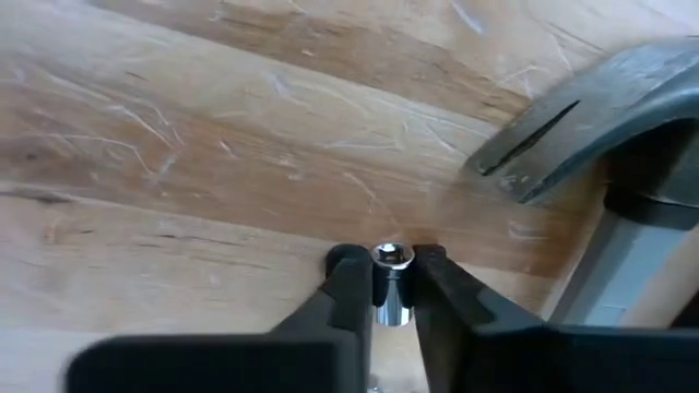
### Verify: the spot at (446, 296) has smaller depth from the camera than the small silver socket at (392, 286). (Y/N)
Y

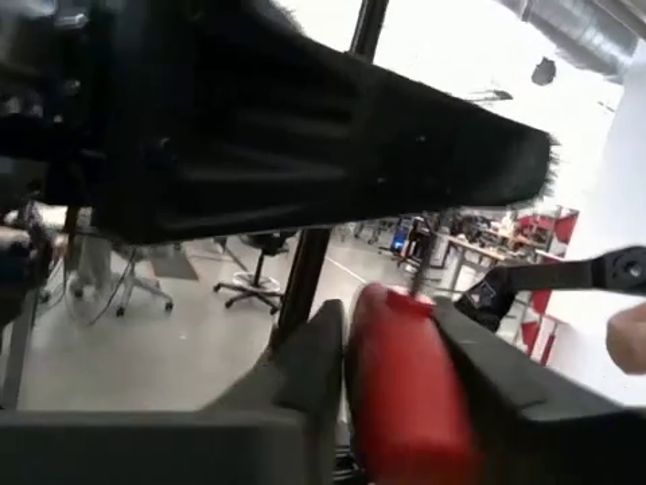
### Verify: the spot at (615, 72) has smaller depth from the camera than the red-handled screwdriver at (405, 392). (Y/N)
N

